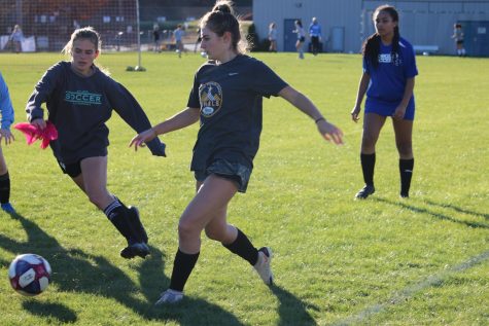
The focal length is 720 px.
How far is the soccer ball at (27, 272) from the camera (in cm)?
460.2
